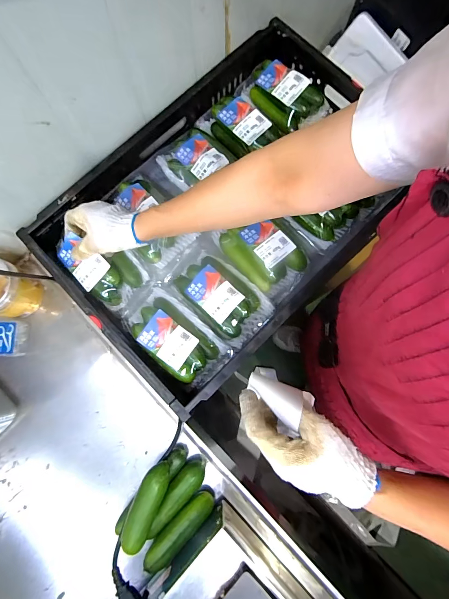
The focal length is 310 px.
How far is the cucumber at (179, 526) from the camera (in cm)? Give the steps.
Edges: (211, 491), (144, 571)
True span ~ 15.0 cm
Span in the image = sqrt((211 - 144)**2 + (571 - 491)**2) = 104 px
Depth = focal length * true span / span in the image = 310 * 15.0 / 104 = 44.7 cm
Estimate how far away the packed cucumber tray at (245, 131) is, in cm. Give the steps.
Edges: (220, 99), (268, 144)
True span ~ 11.7 cm
Span in the image = sqrt((268 - 220)**2 + (144 - 99)**2) = 66 px
Depth = focal length * true span / span in the image = 310 * 11.7 / 66 = 55.0 cm
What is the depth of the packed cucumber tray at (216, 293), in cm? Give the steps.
Edges: (180, 266), (256, 331)
True span ~ 16.1 cm
Span in the image = sqrt((256 - 180)**2 + (331 - 266)**2) = 100 px
Depth = focal length * true span / span in the image = 310 * 16.1 / 100 = 49.9 cm
